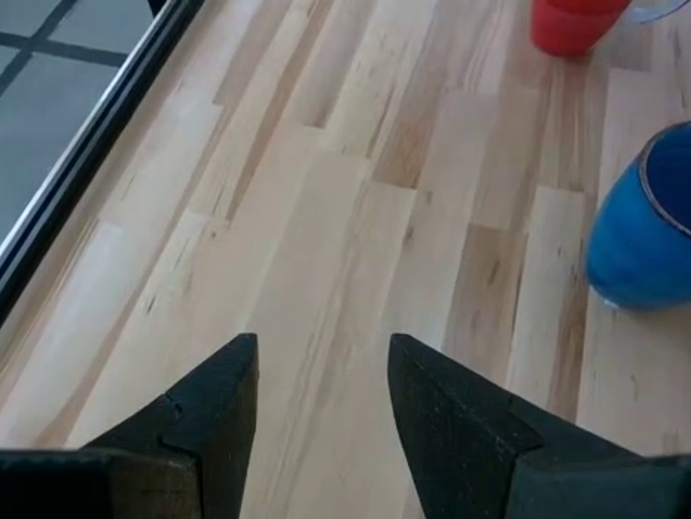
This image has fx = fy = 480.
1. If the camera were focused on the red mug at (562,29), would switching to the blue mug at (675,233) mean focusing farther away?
no
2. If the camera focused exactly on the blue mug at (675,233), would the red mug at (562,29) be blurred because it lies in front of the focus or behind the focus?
behind the focus
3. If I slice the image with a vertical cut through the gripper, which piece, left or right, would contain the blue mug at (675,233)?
right
